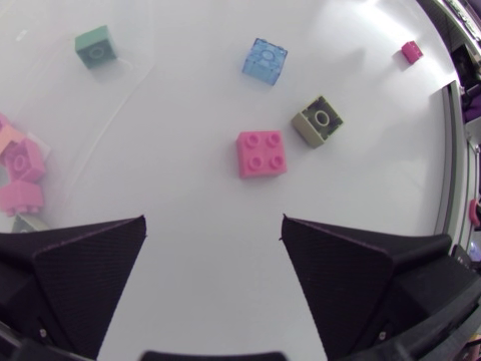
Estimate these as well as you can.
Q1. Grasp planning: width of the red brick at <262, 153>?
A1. In reality, the red brick at <262, 153> is 1.3 inches wide.

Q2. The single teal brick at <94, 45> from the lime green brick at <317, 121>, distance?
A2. The actual distance between the single teal brick at <94, 45> and the lime green brick at <317, 121> is close to 7.9 inches.

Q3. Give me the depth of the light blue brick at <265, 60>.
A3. The light blue brick at <265, 60> has a depth from the camera of 7.0 inches.

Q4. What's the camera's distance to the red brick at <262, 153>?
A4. The red brick at <262, 153> lies at roughly 6.3 inches from the camera.

